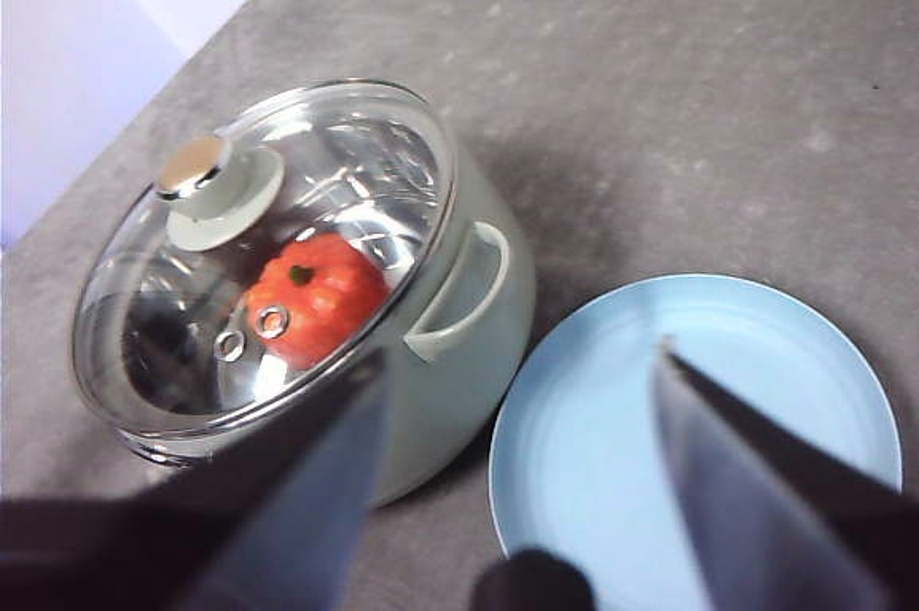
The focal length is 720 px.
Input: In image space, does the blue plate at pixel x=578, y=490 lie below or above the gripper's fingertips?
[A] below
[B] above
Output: [A]
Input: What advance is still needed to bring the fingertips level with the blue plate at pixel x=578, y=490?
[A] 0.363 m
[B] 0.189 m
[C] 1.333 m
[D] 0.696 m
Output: [B]
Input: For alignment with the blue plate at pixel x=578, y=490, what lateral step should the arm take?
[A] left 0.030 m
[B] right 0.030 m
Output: [B]
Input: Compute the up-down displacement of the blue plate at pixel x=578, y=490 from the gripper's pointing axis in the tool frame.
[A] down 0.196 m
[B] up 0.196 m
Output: [A]
